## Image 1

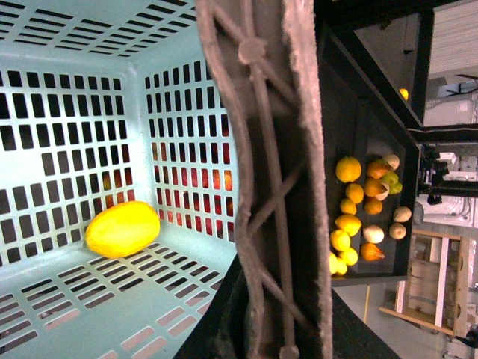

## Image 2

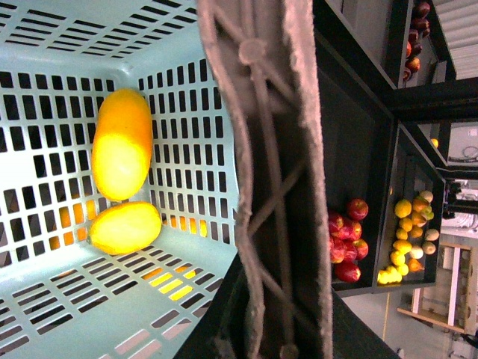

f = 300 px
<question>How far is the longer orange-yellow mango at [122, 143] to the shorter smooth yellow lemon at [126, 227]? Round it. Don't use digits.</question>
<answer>Three inches.</answer>
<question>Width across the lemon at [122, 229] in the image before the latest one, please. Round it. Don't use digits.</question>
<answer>Two inches.</answer>
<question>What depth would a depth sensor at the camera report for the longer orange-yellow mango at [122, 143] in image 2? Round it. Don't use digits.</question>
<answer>Eleven inches.</answer>
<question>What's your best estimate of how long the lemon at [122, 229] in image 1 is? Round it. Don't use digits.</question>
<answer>Three inches.</answer>
